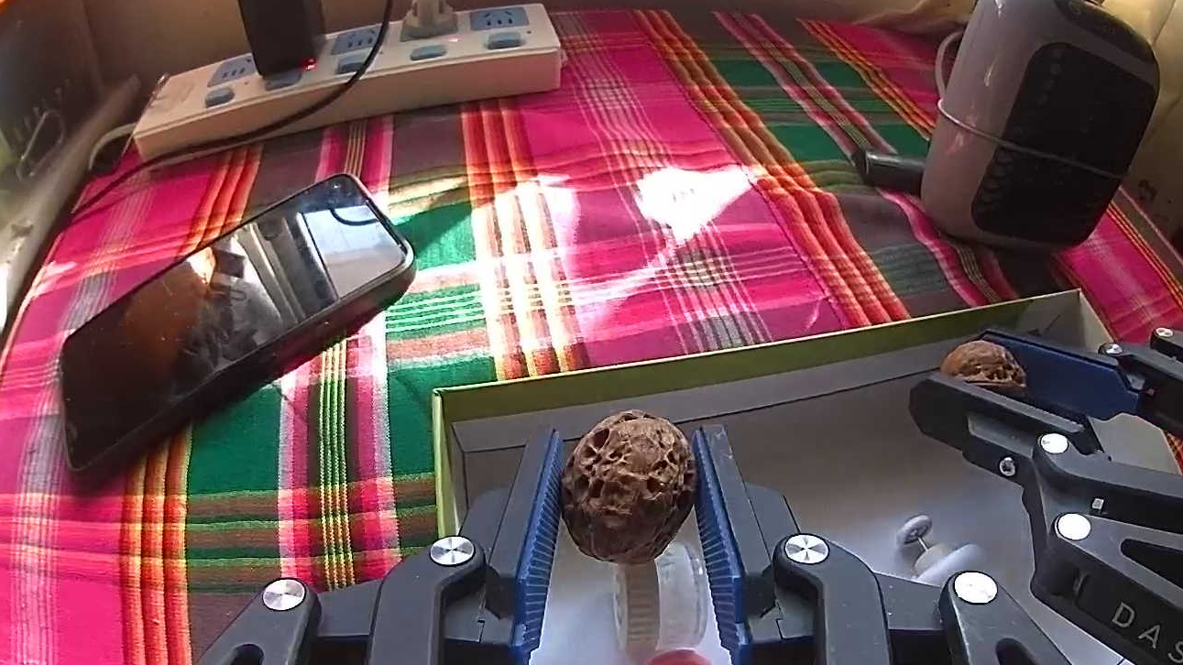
To centre the phone at (276, 289) in the photo, should the camera be panned right or left?
=> left
Would a robot be mistaken if it reported that the power strip at (499, 49) appears right of the phone at (276, 289) in the camera image?
=> no
Which of the power strip at (499, 49) or the phone at (276, 289) leaves more empty space between itself and the top of the image?
=> the phone
Would the power strip at (499, 49) need a longer hook than the phone at (276, 289) to pull it in to the camera?
=> yes
Is it correct to say that the power strip at (499, 49) sits nearer to the camera than the rough brown walnut at (627, 487)?
=> no
